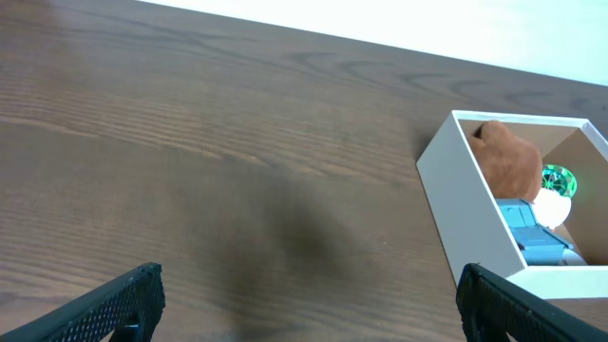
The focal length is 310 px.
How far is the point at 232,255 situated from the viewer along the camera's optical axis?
1.064 ft

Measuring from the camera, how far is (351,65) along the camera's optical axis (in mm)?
555

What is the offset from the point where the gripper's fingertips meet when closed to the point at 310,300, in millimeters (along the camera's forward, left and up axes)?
(212, -4, -95)

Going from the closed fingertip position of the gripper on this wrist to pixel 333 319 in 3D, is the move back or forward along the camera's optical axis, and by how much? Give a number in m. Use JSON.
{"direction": "forward", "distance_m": 0.205}

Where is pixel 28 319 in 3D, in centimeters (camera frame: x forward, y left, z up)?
(26.6, 24.1, -12.9)

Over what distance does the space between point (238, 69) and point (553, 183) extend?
1.570ft

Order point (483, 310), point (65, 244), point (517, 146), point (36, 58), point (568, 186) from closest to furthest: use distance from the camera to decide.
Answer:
point (483, 310) < point (65, 244) < point (517, 146) < point (568, 186) < point (36, 58)

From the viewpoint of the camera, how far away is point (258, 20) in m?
0.598

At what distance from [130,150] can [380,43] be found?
1.599ft

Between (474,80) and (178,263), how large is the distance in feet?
1.925

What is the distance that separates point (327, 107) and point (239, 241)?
0.822 feet

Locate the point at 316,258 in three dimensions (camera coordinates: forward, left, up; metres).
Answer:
(0.334, -0.011, -0.094)

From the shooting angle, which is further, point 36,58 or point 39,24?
point 39,24

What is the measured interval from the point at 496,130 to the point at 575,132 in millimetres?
128

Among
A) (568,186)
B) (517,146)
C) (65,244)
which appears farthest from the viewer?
(568,186)

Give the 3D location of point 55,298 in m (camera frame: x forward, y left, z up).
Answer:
(0.278, 0.229, -0.116)

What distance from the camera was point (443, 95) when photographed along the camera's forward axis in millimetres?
539

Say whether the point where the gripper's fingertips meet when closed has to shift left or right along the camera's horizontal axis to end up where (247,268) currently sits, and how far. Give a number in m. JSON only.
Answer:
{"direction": "left", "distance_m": 0.060}

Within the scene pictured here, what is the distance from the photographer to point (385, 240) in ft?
1.175

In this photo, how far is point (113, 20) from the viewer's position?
0.545 metres

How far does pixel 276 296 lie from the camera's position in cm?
30.5

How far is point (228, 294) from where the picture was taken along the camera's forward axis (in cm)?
30.1

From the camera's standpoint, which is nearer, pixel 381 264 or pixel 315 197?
pixel 381 264

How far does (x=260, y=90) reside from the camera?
48.4 centimetres

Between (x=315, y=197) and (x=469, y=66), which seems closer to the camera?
(x=315, y=197)

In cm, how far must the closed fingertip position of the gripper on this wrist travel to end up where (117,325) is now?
5.1

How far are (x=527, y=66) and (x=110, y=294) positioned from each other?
30.45 inches
